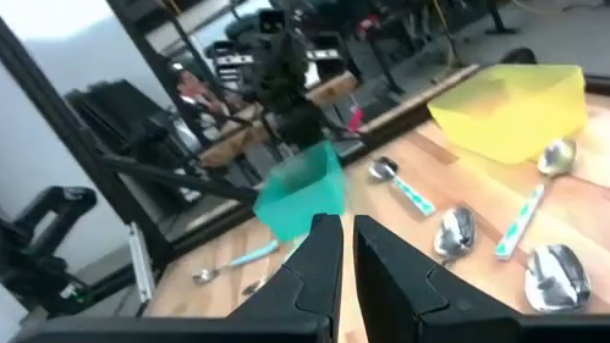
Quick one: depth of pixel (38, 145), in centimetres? 319.5 cm
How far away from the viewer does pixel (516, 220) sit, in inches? 14.5 in
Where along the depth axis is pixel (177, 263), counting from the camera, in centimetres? 76.8 cm
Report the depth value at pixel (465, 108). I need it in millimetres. 605 mm
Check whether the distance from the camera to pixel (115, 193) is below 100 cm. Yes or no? yes
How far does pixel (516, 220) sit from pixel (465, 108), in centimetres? 28.1 cm
